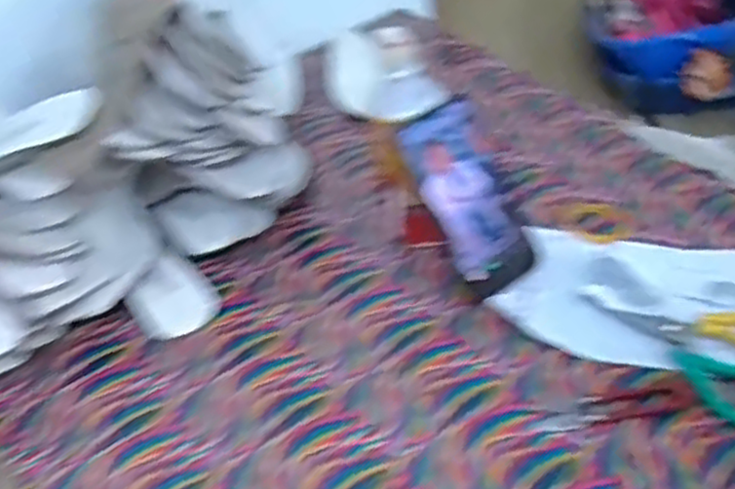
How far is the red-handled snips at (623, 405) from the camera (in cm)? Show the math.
Edges: (533, 425), (694, 395)
Physical span ≈ 11.5 cm
Apparent span = √((694 - 533)² + (425 - 395)²) = 164 px
Focal length ≈ 750 px
Depth = focal length · physical span / apparent span = 750 · 11.5 / 164 = 52.6 cm
